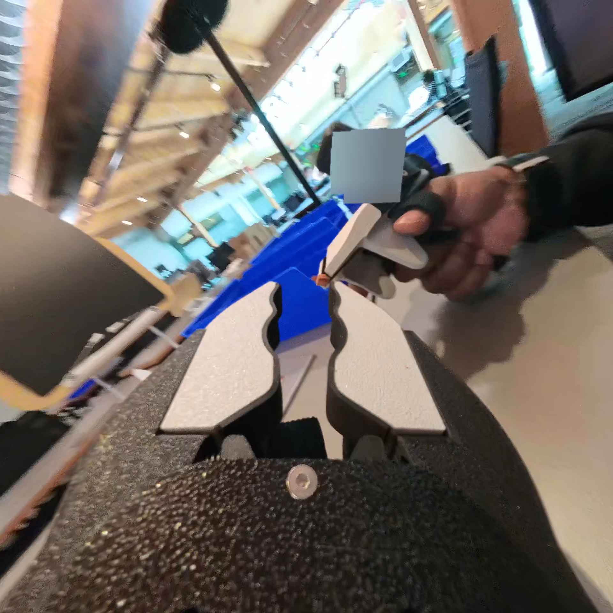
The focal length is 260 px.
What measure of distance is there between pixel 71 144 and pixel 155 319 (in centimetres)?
319.5

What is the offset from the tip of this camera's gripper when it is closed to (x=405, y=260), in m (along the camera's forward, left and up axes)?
(0.027, -0.066, 0.019)

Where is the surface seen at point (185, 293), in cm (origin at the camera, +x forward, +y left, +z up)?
(205.6, 97.1, 10.6)

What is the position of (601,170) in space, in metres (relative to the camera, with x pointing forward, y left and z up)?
(0.195, -0.223, 0.103)

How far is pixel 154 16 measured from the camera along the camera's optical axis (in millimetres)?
2774

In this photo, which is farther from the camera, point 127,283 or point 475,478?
point 127,283

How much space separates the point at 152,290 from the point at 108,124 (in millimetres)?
2654

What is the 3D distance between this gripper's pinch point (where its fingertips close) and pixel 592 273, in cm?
21.6

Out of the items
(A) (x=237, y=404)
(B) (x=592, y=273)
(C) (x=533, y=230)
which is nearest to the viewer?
(A) (x=237, y=404)

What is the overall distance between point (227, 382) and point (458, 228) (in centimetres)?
20.6

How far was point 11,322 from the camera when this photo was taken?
46.4cm

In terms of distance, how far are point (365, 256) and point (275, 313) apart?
13.4cm

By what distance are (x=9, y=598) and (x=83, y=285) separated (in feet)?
1.583

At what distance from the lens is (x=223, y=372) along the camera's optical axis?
7.6cm

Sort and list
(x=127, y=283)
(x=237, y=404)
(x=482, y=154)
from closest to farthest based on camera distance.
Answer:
(x=237, y=404) < (x=127, y=283) < (x=482, y=154)

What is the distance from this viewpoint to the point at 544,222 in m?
0.218

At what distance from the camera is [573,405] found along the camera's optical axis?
138 mm

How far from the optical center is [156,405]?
2.63 inches

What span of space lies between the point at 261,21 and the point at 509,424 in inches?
251.14

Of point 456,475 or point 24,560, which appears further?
point 24,560

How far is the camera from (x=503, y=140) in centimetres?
124.5

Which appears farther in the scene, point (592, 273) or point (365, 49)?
point (365, 49)

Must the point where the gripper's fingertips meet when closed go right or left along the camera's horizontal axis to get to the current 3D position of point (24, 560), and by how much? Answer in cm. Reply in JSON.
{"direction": "left", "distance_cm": 43.1}

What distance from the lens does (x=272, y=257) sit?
56.5cm

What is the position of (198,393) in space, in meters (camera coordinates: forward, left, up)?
(0.070, 0.029, -0.024)

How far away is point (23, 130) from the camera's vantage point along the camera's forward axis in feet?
7.970

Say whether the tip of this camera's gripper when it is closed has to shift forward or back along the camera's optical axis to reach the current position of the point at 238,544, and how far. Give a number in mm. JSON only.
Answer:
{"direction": "back", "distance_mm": 102}
